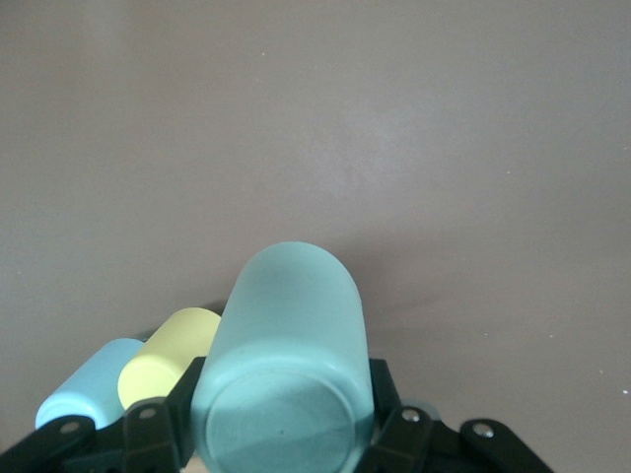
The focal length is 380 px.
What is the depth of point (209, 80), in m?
0.411
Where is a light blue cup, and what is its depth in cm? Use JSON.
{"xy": [281, 404], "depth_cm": 11.0}
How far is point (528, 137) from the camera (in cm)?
39.3
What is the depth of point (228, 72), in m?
0.408
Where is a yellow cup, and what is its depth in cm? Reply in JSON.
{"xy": [182, 339], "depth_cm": 30.4}
